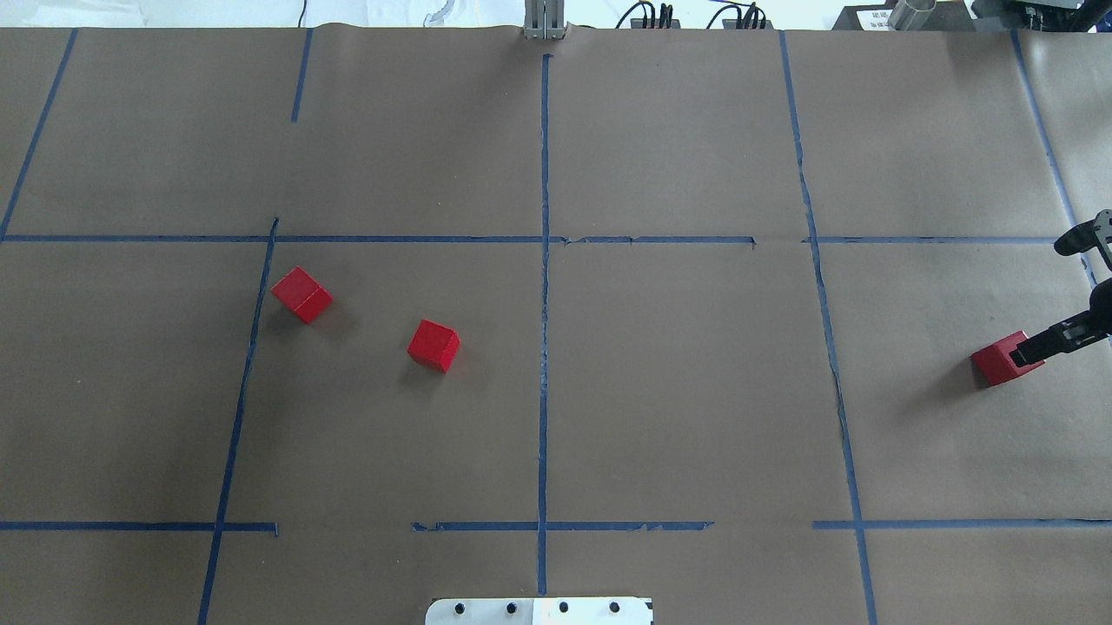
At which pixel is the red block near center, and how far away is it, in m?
(433, 345), 0.786 m
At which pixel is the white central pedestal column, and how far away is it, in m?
(466, 610), 0.709 m
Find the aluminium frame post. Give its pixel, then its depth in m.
(543, 20), 0.993 m
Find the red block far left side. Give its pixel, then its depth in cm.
(308, 299), 81.6 cm
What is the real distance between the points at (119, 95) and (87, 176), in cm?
15.2
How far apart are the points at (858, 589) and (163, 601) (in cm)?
82.9
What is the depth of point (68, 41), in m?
1.024
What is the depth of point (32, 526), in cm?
74.5
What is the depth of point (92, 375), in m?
0.820
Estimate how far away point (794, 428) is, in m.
0.801
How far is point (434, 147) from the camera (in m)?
0.952
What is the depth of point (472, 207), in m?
0.916
